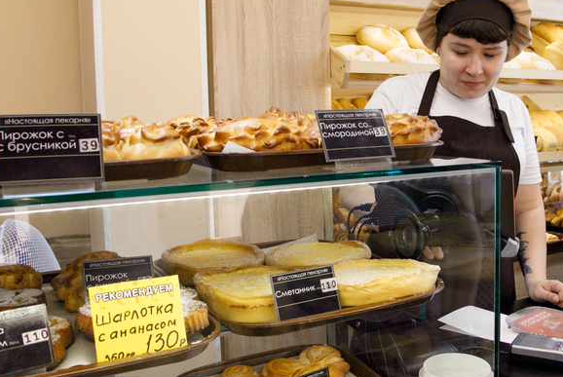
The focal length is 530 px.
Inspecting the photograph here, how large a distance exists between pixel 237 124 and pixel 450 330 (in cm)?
65

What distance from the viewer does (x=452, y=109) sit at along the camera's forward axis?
2117mm

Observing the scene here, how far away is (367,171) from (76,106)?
2003mm

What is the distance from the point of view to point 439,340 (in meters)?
1.18

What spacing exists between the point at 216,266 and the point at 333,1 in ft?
6.39

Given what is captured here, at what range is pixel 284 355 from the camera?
4.20 ft

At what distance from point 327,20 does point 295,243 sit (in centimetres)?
167

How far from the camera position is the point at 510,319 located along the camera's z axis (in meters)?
1.49

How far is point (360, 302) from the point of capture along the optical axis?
1.04 m

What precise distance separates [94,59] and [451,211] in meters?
1.63

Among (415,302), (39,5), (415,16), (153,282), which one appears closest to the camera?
(153,282)

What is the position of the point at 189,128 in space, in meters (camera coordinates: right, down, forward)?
(-0.21, -0.14, 1.21)

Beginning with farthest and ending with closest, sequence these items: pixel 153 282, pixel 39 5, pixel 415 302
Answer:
1. pixel 39 5
2. pixel 415 302
3. pixel 153 282

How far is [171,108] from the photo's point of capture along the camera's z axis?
2273 mm

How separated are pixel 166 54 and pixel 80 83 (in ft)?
2.02

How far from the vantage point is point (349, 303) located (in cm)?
104

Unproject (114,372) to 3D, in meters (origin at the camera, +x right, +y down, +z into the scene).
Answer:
(-0.27, 0.30, 0.85)

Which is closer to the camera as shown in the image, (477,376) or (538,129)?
(477,376)

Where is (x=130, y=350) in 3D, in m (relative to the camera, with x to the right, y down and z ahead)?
(-0.25, 0.27, 0.87)

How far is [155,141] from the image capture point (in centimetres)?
91

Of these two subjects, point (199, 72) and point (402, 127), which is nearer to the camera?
point (402, 127)

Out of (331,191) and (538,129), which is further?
(538,129)

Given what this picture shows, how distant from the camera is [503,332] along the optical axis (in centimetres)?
141
